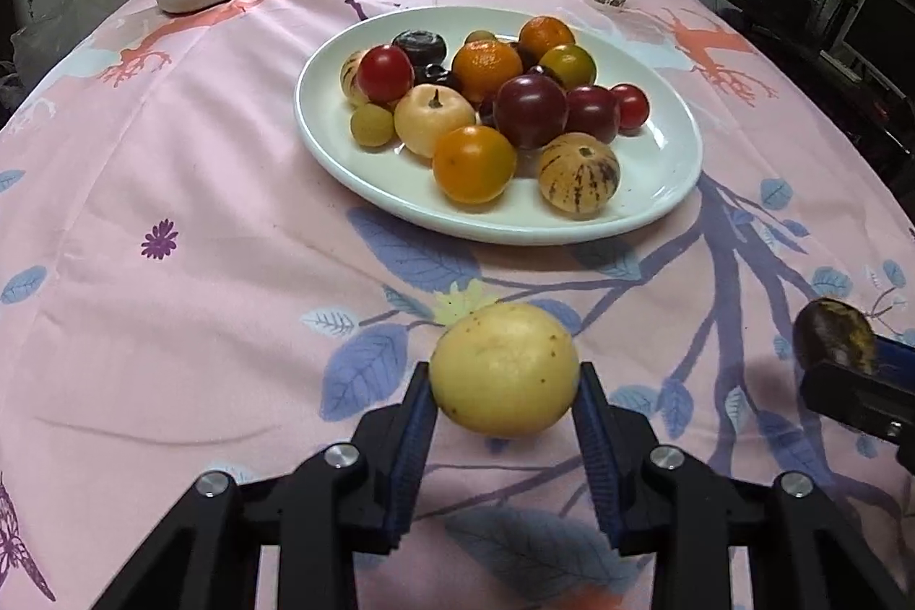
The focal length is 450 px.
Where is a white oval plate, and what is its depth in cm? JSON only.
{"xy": [661, 161], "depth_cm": 26.6}
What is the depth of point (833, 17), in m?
1.058
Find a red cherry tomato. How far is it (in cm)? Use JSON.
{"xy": [384, 76], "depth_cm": 21.7}
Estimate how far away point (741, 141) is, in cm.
32.4
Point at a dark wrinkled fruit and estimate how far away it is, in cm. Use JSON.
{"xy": [829, 330], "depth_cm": 12.5}
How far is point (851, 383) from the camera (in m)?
0.109
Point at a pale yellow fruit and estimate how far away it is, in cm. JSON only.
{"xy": [504, 369], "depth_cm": 9.8}
